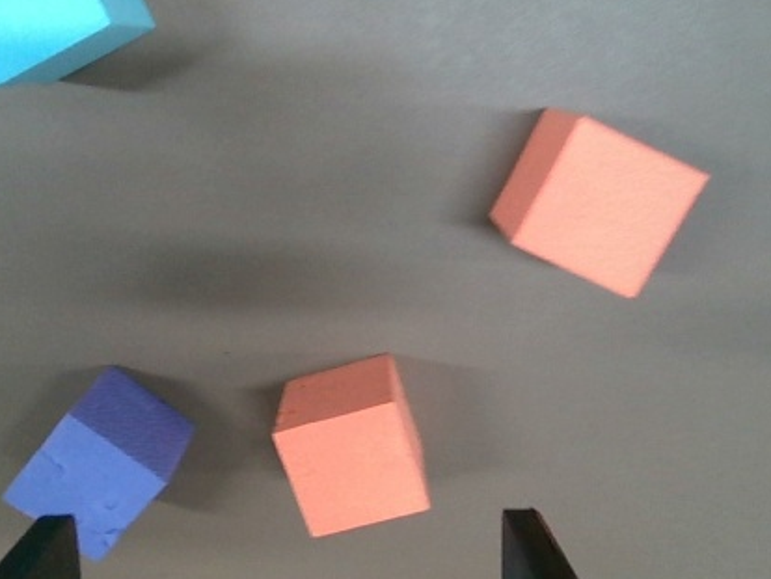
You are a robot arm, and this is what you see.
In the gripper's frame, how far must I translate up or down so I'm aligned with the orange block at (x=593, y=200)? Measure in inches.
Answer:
2.7 in up.
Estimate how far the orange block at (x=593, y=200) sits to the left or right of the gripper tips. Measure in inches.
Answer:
4.6 in right.
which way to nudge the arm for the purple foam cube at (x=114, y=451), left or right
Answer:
Left.
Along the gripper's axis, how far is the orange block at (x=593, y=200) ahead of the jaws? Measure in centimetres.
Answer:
14.1 cm.
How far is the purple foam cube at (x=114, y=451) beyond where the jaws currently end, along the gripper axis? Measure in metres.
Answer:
0.178 m.
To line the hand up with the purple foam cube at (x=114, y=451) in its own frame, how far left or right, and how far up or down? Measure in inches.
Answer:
3.8 in left, then 2.1 in down.
